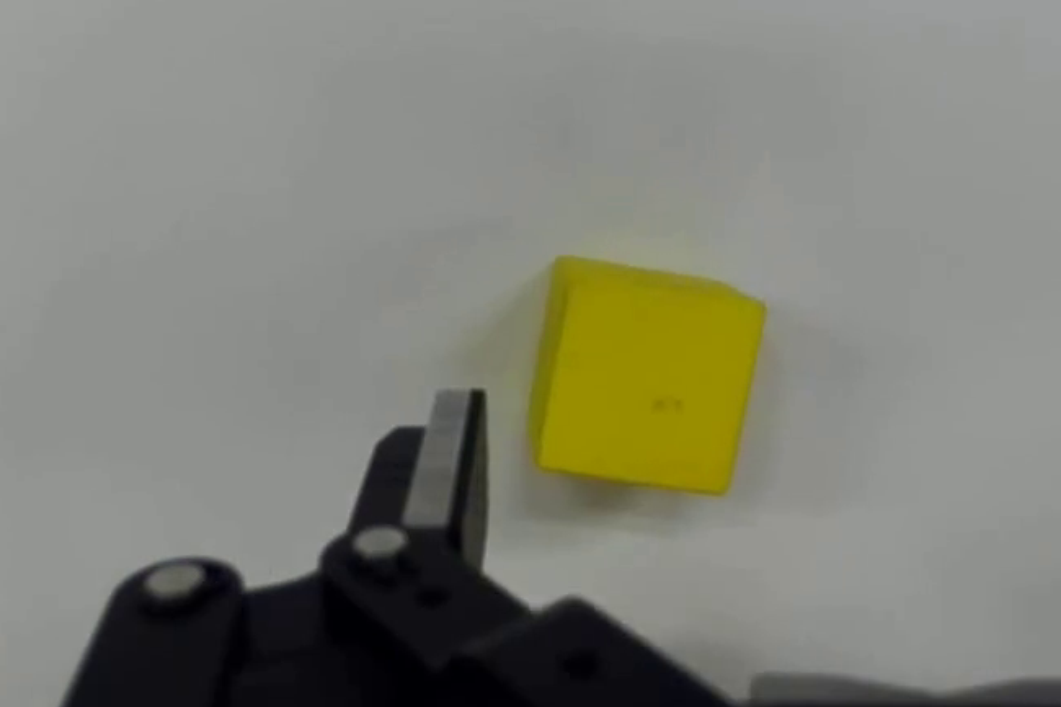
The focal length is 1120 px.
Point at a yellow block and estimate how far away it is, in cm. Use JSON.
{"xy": [647, 386], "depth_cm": 27.2}
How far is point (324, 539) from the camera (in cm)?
32.1
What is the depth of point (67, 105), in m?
0.30
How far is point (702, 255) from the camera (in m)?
0.32
